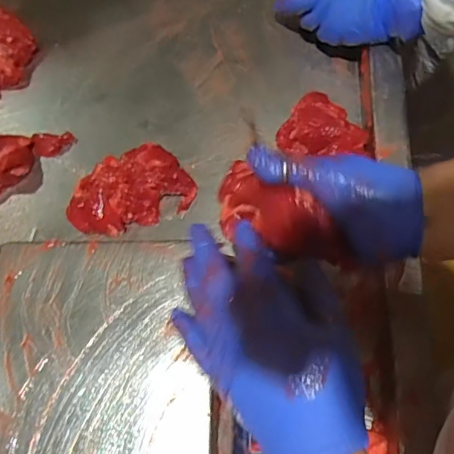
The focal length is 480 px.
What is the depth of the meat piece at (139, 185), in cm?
53.5
